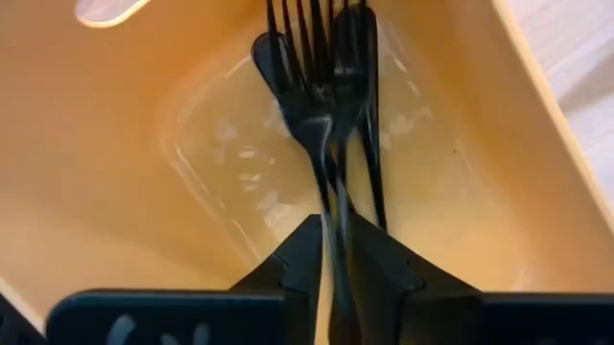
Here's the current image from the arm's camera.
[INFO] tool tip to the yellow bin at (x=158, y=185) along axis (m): 0.04
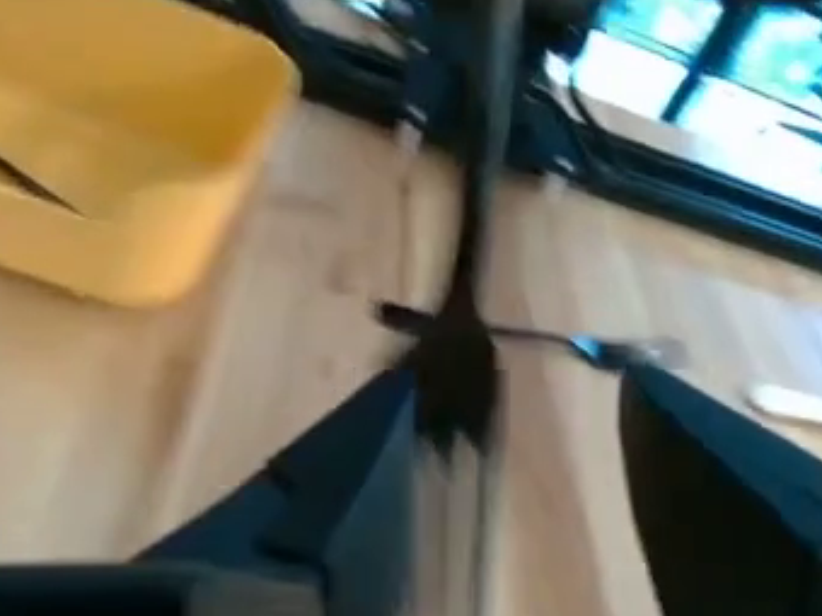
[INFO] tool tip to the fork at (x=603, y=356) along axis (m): 0.29
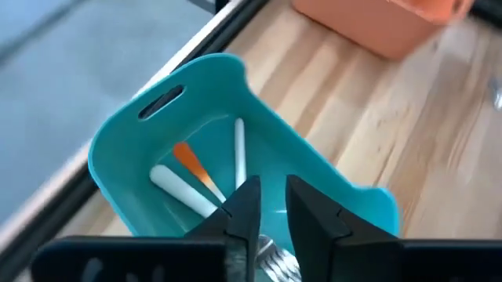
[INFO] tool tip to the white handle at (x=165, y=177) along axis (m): 0.11
